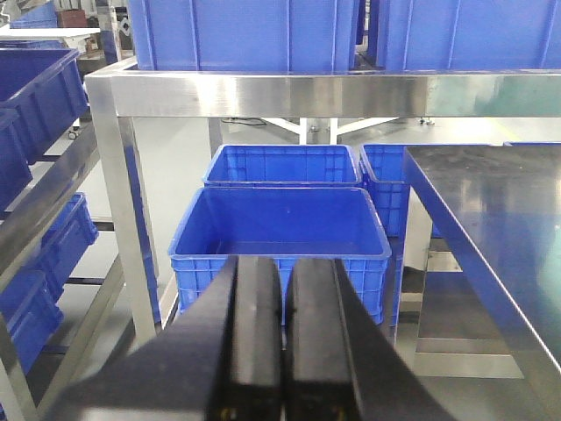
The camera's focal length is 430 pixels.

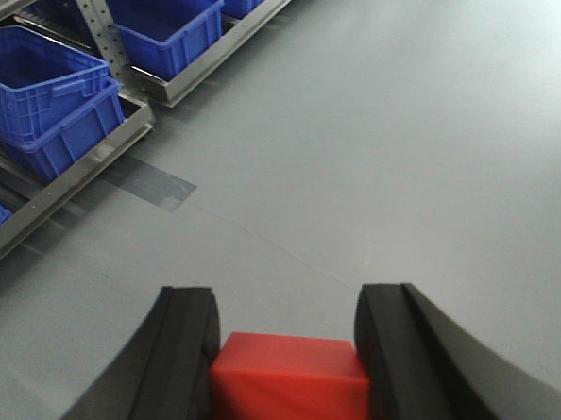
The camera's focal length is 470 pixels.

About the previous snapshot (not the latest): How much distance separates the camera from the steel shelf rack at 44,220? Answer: 88.0 cm
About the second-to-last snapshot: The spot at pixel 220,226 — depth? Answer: 109.1 cm
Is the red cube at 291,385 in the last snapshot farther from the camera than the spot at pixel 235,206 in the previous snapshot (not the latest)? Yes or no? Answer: no
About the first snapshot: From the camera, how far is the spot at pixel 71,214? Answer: 124.3 cm
